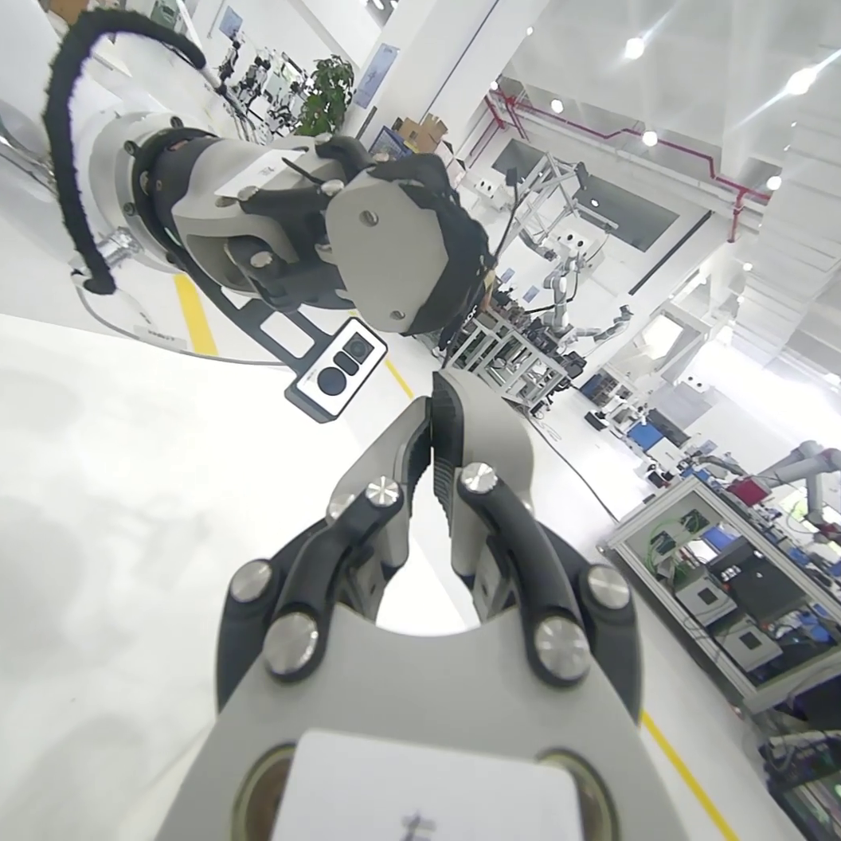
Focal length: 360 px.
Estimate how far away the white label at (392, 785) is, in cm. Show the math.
Physical span ≈ 3.5 cm
Opposite edges: (287, 785), (574, 785)
Apparent span = 574 - 287 = 287 px
Depth = focal length · physical span / apparent span = 360 · 3.5 / 287 = 4.4 cm
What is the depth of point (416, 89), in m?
4.427
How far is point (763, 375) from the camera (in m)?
5.675
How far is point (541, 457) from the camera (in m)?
3.816
